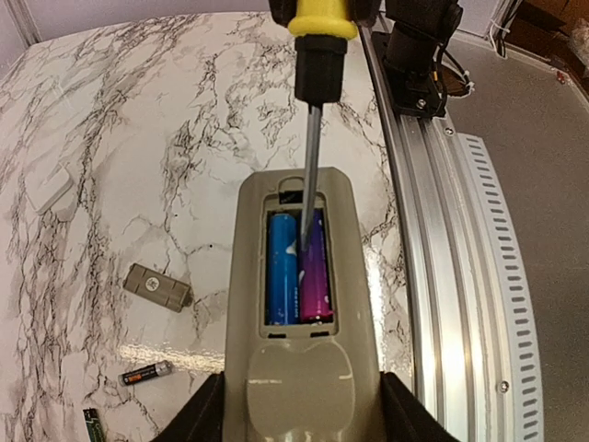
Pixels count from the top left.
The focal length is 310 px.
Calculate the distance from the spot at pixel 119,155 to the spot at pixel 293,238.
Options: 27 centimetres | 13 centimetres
27 centimetres
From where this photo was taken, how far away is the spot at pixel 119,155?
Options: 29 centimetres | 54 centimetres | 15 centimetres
29 centimetres
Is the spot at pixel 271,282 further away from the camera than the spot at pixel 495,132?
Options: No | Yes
No
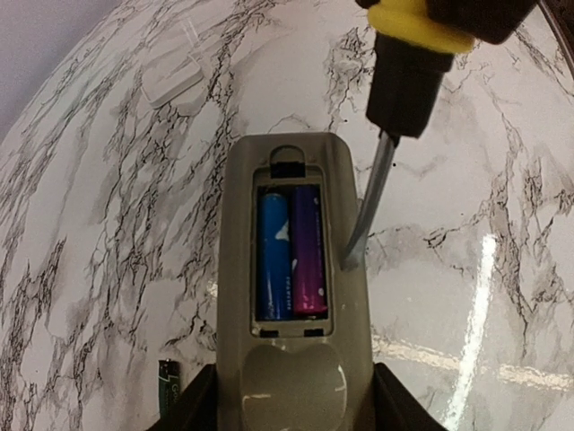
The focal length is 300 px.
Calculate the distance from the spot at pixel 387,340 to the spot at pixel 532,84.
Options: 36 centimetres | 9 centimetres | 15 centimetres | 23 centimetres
23 centimetres
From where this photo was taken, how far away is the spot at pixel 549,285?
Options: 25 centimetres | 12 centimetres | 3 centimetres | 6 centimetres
12 centimetres
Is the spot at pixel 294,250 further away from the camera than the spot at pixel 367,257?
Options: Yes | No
No
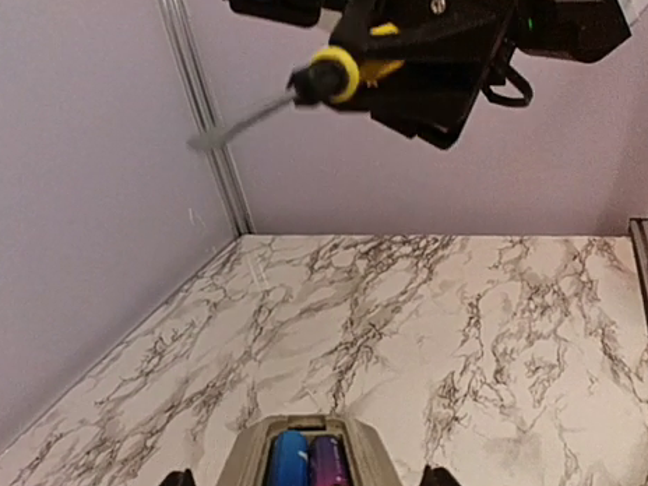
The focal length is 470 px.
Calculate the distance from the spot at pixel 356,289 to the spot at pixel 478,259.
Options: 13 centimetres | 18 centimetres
18 centimetres
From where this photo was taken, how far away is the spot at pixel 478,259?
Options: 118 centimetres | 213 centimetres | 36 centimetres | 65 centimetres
65 centimetres
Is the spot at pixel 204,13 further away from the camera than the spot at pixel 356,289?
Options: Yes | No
Yes
